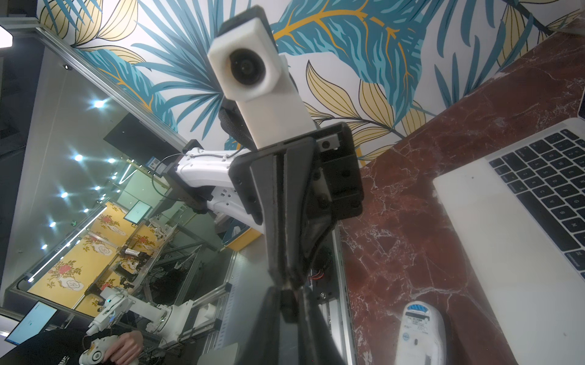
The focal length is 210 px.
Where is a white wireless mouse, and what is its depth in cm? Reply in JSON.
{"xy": [419, 335], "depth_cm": 29.9}
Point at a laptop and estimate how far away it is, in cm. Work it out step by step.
Location: (506, 220)
Endpoints: (508, 145), (508, 345)
Size in the image = 345 − 145 = 200 px
True size ≈ 30.4 cm
Distance from the camera = focal length × true size ÷ size in the image = 210 × 30.4 ÷ 200 = 31.9 cm
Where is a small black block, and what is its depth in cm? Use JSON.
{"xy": [287, 305], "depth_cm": 8.5}
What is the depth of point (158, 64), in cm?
60.4
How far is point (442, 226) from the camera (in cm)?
39.0
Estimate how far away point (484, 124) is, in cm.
44.4
